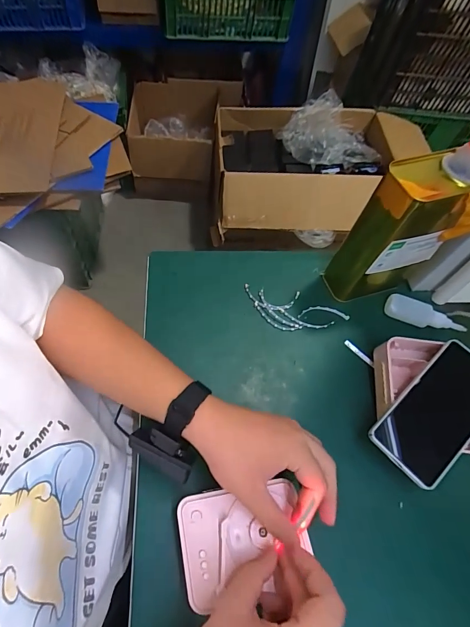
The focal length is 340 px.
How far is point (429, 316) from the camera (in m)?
0.485
